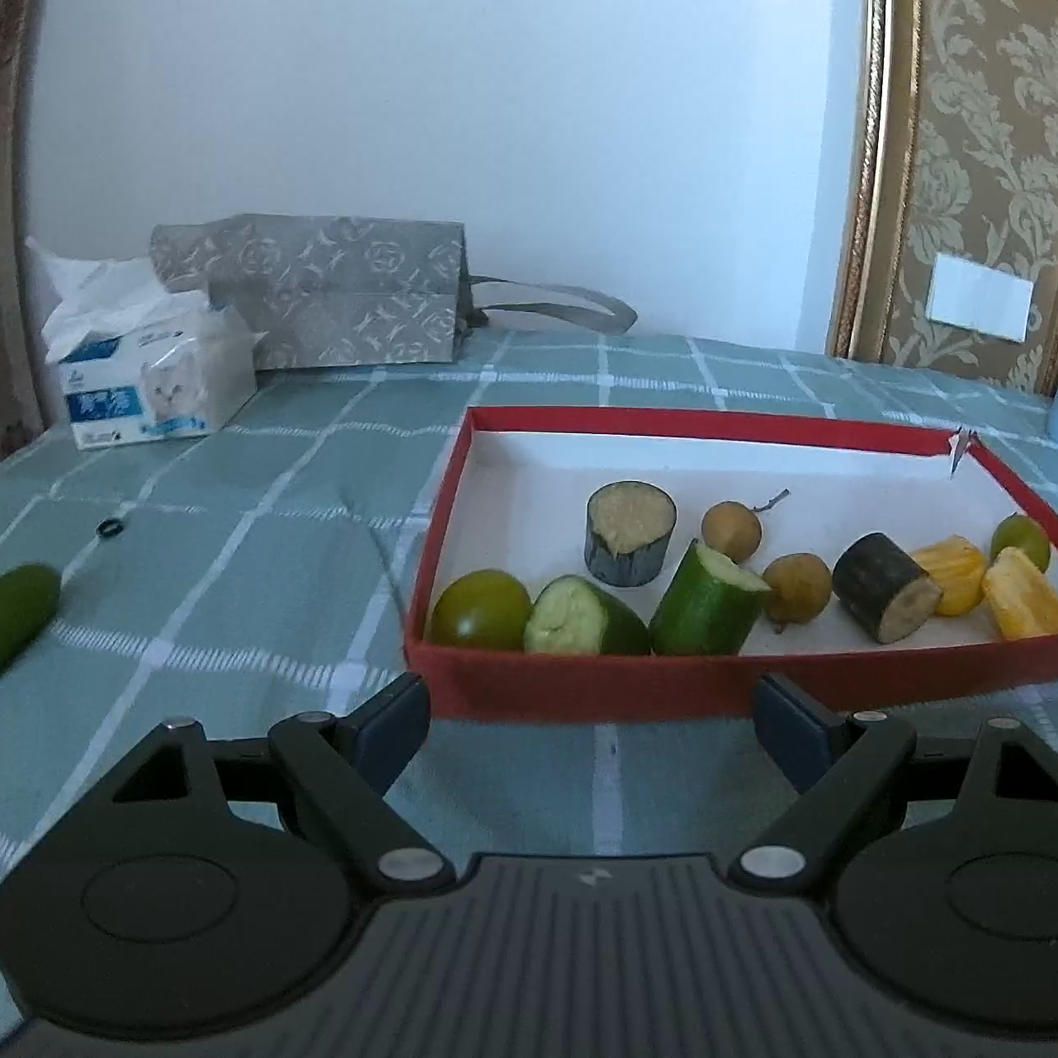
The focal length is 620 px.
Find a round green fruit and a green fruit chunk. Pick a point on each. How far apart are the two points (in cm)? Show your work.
Round green fruit: at (482, 609), depth ≈ 19.3 cm
Green fruit chunk: at (573, 620), depth ≈ 18.4 cm
Difference in the image plane ≈ 2.9 cm
Depth difference = 19.3 − 18.4 = 0.9 cm
Straight-line distance = √(difference in the image plane² + depth difference²) = √(2.9² + 0.9²) = 3.0 cm
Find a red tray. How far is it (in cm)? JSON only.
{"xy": [491, 687], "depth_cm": 17.7}
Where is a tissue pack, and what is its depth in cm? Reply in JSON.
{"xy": [170, 378], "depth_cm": 32.8}
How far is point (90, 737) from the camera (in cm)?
15.6
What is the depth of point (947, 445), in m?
0.357
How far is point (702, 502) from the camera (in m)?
0.315
